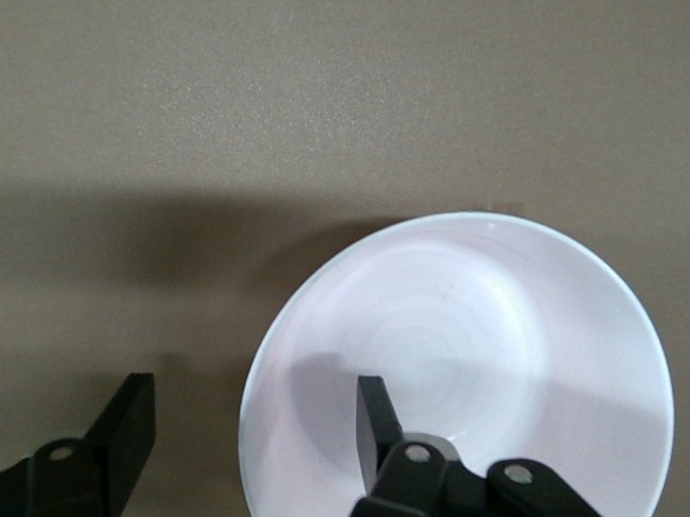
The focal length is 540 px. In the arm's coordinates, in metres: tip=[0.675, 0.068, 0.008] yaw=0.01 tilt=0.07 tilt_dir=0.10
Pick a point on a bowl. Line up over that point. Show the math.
Bowl: pixel (490, 343)
Going straight down, the gripper lands at: (255, 399)
Error right in the image ≈ 0.083 m
Error up in the image ≈ 0.007 m
Image right, in the arm's axes = (cos(yaw), sin(yaw)) = (cos(0.01), sin(0.01)) = (1.000, 0.010)
Image up, in the arm's axes = (-sin(yaw), cos(yaw)) = (-0.010, 1.000)
Move = error right × image right + error up × image up = 0.083 × (1.000, 0.010) + 0.007 × (-0.010, 1.000) = (0.083, 0.008) m
New position = tip + move = (0.675, 0.068) + (0.083, 0.008) = (0.758, 0.076) m
Distance to move = √(0.083² + 0.008²) = 0.083 m
Lined up before the move (within 0.02 m)? 0.083 ≥ 0.02, so no
